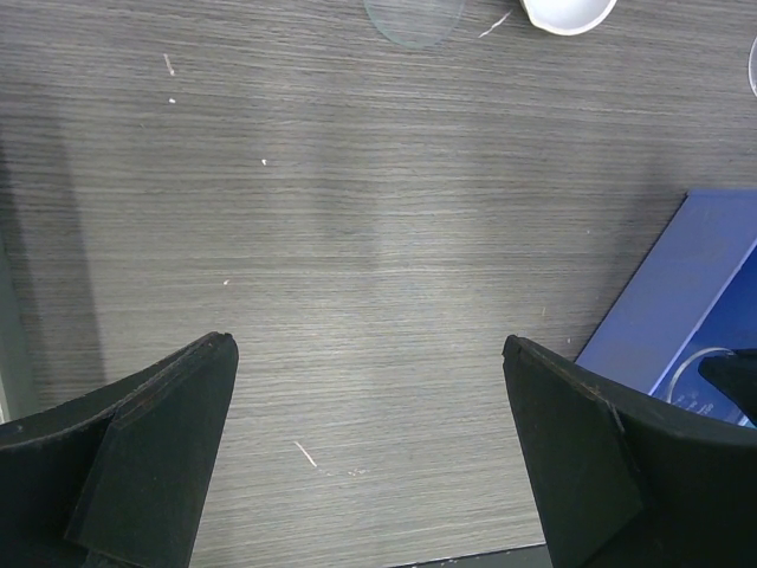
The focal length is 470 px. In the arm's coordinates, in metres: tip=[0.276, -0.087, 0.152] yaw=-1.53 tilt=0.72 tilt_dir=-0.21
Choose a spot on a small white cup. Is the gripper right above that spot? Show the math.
Small white cup: at (558, 17)
Where the gripper would land: (320, 276)
Gap right in the picture ≈ 0.137 m
Gap up in the picture ≈ 0.151 m
Picture right, in the arm's axes = (cos(yaw), sin(yaw)) = (cos(-1.53), sin(-1.53)) = (0.041, -0.999)
Picture up, in the arm's axes = (-sin(yaw), cos(yaw)) = (0.999, 0.041)
Move = gap right * picture right + gap up * picture up = 0.137 * (0.041, -0.999) + 0.151 * (0.999, 0.041) = (0.156, -0.131) m
Target = tip + move = (0.276, -0.087) + (0.156, -0.131) = (0.432, -0.218) m
Distance to move = sqrt(0.156^2 + (-0.131)^2) = 0.204 m
Lined up (within 0.02 m)? 0.204 >= 0.02, so no
